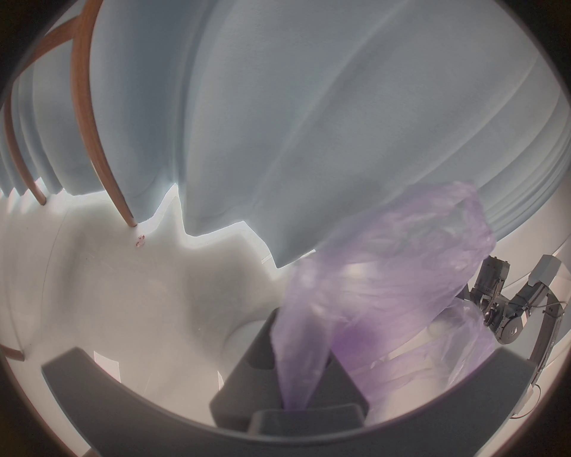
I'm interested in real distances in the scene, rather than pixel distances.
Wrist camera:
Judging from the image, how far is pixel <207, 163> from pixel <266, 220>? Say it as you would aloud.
nineteen centimetres
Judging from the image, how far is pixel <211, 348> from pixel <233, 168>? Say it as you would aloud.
thirty-four centimetres
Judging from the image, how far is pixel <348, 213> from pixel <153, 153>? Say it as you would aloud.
thirty-three centimetres
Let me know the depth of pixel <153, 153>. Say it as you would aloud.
twenty centimetres
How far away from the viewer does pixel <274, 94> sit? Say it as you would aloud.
thirteen centimetres
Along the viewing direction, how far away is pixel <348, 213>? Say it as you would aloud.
twenty-one centimetres
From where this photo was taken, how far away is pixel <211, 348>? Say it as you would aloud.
twenty-four centimetres
